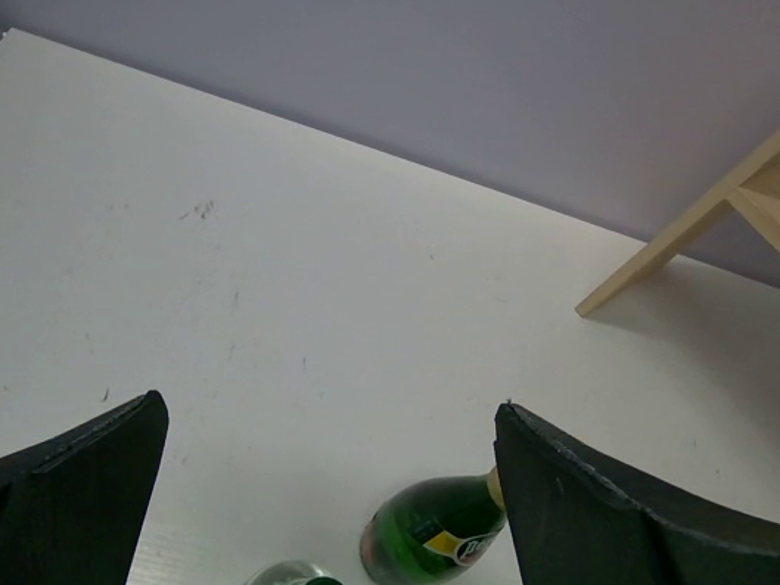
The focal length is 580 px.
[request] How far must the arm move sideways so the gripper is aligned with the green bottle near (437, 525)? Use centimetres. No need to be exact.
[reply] 6 cm to the right.
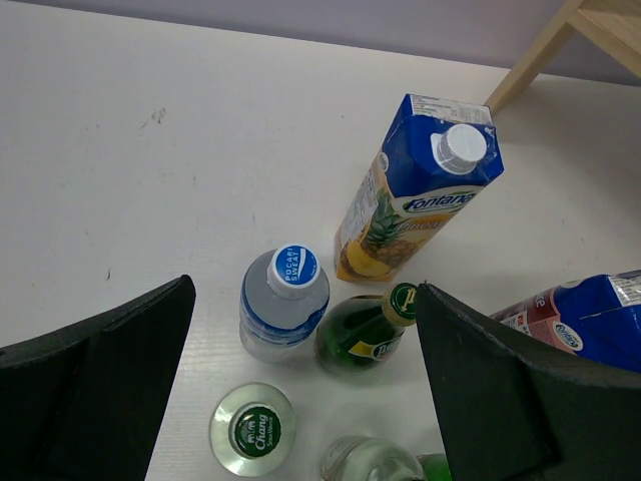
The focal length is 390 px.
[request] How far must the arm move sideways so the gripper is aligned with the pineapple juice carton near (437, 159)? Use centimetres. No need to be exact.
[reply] 8 cm to the right.
